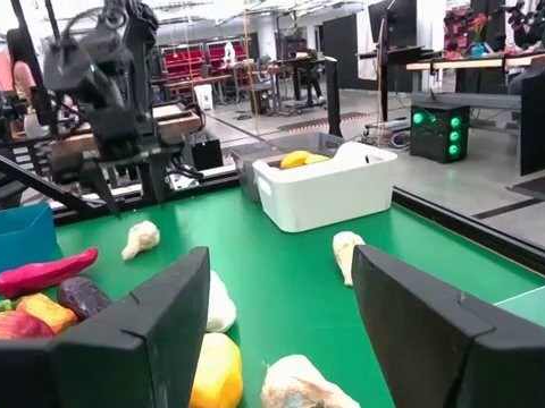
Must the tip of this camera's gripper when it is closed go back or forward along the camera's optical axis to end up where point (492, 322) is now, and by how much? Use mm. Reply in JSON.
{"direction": "back", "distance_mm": 45}

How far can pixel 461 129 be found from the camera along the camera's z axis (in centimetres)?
333.3

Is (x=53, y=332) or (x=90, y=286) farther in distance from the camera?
(x=90, y=286)

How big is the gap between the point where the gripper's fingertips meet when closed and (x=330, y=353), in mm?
245

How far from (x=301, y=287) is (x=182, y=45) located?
453.7 centimetres

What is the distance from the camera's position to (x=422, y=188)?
113.98 inches

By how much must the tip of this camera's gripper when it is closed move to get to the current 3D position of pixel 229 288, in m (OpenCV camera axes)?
(-0.052, 0.081, 0.320)

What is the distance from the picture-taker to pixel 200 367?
26.4cm

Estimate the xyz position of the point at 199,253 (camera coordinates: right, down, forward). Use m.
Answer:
(-0.020, 0.013, 0.098)

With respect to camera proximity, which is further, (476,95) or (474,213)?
(476,95)

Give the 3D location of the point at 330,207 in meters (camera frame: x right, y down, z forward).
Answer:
(0.083, 0.006, 0.544)

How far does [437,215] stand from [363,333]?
257 mm

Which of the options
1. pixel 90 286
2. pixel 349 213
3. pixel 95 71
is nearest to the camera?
pixel 90 286

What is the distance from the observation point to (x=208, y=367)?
26.4cm

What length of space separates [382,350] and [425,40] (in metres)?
4.162

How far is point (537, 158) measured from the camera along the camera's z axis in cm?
288.2

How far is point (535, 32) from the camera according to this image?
3.063 metres

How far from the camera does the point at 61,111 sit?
243.5cm

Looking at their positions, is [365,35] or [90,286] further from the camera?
[365,35]

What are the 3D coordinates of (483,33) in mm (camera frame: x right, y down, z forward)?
(1787, -1456, 3269)

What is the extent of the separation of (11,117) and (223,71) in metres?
3.003

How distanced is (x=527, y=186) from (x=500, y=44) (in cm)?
131.5

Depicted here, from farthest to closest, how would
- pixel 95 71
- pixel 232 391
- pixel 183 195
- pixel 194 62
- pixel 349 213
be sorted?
pixel 194 62
pixel 183 195
pixel 349 213
pixel 95 71
pixel 232 391

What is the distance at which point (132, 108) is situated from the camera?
46.8 cm

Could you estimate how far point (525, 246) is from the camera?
41.8 cm

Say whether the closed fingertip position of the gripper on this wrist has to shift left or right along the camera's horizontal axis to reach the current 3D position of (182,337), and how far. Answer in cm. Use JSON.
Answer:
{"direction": "left", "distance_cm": 2.0}

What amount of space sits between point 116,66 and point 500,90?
3663mm
